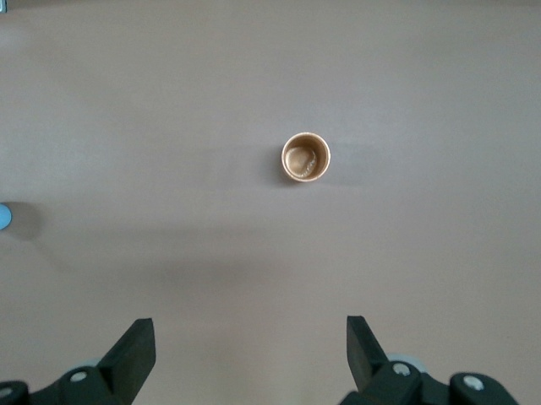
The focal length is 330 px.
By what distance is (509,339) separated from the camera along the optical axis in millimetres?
694

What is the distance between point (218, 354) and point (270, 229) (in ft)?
0.978

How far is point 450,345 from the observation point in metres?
0.696

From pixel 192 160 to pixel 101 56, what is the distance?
280mm

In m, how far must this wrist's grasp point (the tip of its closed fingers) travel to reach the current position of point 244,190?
0.520

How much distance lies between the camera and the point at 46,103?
26.20 inches

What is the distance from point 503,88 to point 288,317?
64.2 cm

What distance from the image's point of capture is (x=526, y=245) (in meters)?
0.676

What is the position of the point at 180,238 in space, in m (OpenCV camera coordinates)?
(-0.192, 0.072, 0.685)

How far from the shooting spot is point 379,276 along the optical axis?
2.248 feet

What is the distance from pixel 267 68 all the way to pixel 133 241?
1.481 feet

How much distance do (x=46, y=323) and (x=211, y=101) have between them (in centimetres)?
59.8

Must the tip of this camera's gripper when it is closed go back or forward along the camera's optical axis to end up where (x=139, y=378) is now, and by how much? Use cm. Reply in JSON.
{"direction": "back", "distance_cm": 3.3}

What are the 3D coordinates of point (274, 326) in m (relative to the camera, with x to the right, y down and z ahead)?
(0.004, 0.264, 0.698)

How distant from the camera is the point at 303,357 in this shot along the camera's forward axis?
70.3 centimetres

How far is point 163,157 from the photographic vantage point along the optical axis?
26.43 inches

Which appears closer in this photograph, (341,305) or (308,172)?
(308,172)

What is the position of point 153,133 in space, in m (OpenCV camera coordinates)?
(-0.243, -0.144, 0.668)

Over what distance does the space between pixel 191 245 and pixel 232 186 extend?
151 millimetres

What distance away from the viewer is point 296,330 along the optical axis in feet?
2.289

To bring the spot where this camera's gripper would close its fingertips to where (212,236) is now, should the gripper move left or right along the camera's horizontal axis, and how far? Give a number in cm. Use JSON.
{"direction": "left", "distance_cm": 11.4}

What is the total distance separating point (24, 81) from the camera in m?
0.662

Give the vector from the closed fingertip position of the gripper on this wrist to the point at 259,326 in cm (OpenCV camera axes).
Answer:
(-1.8, 20.2, 53.4)
